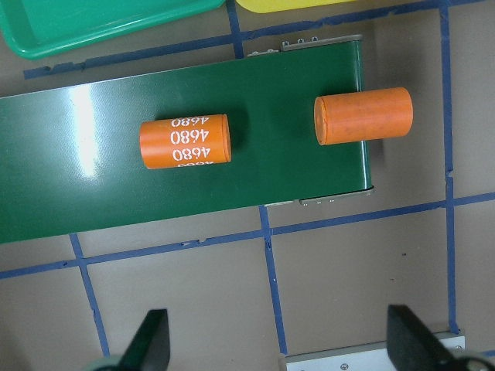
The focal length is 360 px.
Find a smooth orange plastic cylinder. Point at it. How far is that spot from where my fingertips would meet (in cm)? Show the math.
Where the fingertips would meet: at (275, 315), depth ≈ 16.0 cm
Smooth orange plastic cylinder: at (375, 114), depth ≈ 32.6 cm
Forward = object depth − fingertip depth = 32.6 − 16.0 = 16.6 cm
Right of the fingertips ≈ 10.3 cm
Down from the fingertips ≈ -12.3 cm
Distance = √(forward² + right² + down²) = √(16.6² + 10.3² + (-12.3)²) = 23.1 cm
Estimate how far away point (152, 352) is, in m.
0.12
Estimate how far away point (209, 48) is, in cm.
41.0
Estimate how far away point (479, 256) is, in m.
0.48
